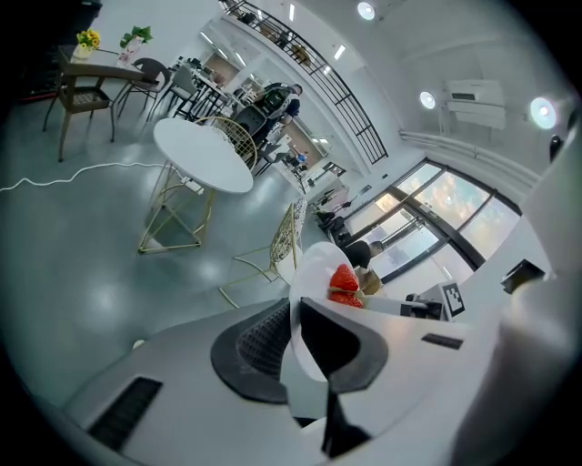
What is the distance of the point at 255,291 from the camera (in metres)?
1.152

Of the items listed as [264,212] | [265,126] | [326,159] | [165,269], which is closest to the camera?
[165,269]

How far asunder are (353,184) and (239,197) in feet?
14.857

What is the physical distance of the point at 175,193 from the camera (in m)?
0.965

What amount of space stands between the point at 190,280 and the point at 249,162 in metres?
1.968

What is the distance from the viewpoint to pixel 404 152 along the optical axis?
155.21 inches

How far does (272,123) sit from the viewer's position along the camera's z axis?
148.3cm

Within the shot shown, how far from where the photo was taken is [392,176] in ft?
13.144

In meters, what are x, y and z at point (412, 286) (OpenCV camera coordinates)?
(2.608, 1.172, 2.295)

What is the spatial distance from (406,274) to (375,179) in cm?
344.8

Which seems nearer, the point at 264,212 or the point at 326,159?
the point at 264,212

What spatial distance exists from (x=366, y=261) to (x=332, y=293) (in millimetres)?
2337

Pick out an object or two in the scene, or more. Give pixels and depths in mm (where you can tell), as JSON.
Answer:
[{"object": "plate", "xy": [313, 272]}, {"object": "strawberries", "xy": [344, 280], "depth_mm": 142}]

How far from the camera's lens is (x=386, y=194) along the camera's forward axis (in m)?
4.024

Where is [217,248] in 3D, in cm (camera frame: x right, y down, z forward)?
(-63.7, 14.4, 109.1)

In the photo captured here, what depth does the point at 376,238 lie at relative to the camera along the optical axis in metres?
3.581

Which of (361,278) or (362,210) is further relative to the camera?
(362,210)

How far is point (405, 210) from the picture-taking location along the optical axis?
10.770 feet
